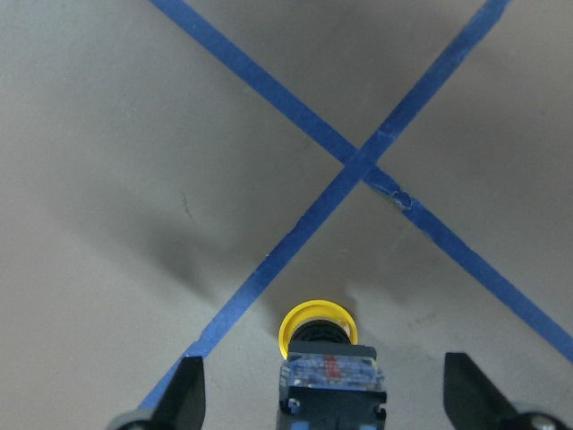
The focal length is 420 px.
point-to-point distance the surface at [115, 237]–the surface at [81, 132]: 5.2 centimetres
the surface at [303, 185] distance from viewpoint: 20.1 centimetres
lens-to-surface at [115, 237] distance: 20.2 centimetres
